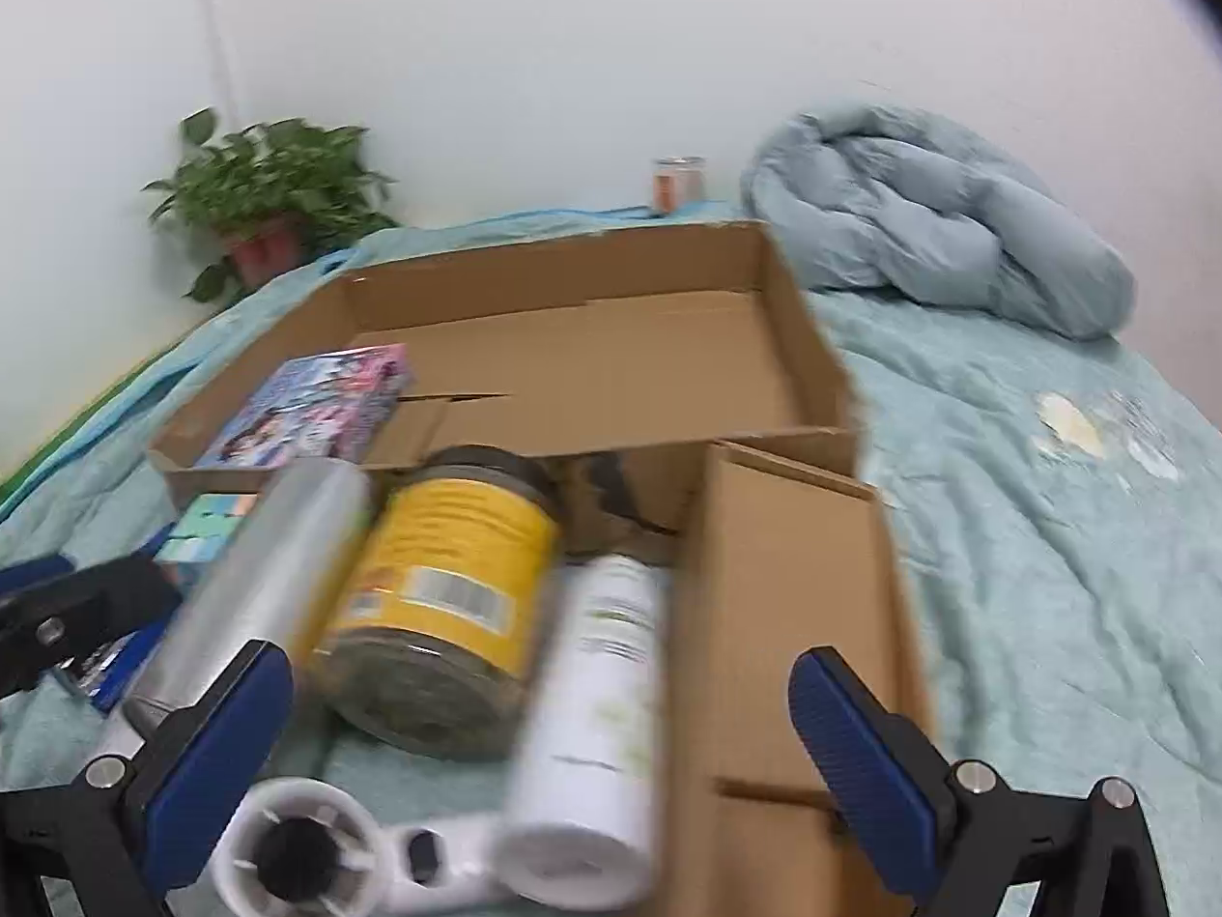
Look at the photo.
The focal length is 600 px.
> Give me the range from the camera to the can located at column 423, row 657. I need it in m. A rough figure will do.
Approximately 0.17 metres.
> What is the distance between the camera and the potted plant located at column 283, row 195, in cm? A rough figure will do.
Somewhere near 77 centimetres.
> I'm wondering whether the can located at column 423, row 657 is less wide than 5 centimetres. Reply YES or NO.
NO
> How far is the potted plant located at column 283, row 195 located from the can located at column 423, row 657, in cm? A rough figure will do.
The distance is about 85 centimetres.
